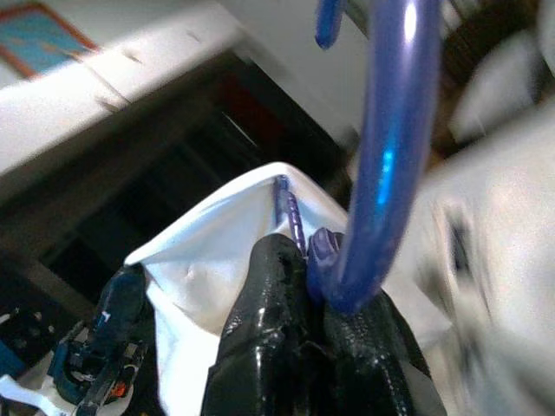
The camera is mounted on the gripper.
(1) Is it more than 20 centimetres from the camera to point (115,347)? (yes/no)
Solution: yes
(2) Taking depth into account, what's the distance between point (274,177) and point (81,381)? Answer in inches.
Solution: 10.2 inches
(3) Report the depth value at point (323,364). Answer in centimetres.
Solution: 6.2 centimetres
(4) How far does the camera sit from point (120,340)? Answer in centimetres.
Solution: 29.1 centimetres
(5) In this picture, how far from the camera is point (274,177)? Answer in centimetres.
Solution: 13.3 centimetres
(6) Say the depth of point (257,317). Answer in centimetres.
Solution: 6.2 centimetres
